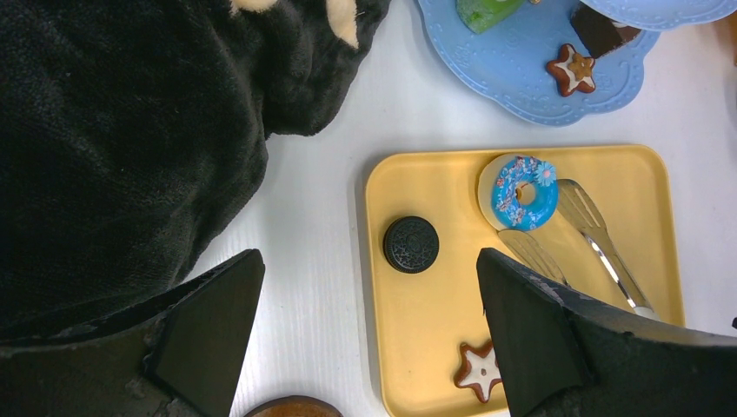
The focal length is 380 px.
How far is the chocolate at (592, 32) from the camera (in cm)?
35.2
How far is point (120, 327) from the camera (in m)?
0.074
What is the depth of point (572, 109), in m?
0.348
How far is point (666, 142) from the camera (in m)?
0.386
